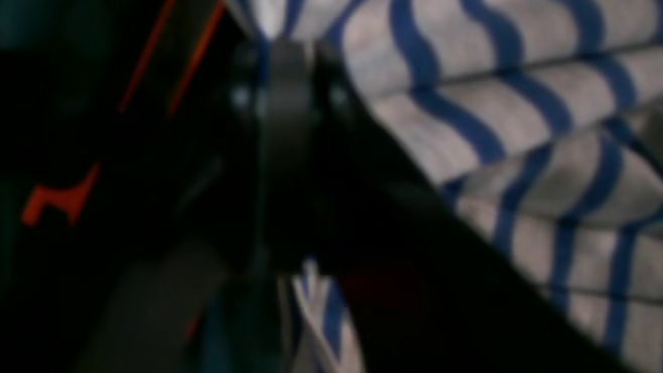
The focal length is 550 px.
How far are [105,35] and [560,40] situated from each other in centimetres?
14.7

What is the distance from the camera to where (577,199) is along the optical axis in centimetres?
17.9

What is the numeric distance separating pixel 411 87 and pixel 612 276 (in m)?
0.091

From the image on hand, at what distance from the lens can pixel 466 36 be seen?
163 mm

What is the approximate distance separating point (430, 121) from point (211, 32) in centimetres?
7.3

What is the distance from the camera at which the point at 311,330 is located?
7.87 inches

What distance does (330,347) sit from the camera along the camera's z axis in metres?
0.201

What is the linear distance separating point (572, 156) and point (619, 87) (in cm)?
2.5

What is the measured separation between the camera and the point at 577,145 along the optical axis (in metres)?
0.173

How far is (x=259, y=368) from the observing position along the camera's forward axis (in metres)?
0.211

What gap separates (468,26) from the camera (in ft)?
0.535

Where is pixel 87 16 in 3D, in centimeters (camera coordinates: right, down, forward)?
(-8.4, -5.8, 17.7)

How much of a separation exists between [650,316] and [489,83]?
0.312ft

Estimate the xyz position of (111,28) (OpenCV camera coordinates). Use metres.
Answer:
(-0.076, -0.054, 0.178)

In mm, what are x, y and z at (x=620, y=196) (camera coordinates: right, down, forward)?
(89, 2, 179)

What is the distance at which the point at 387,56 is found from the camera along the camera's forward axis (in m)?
0.162

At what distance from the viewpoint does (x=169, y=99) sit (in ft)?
0.557
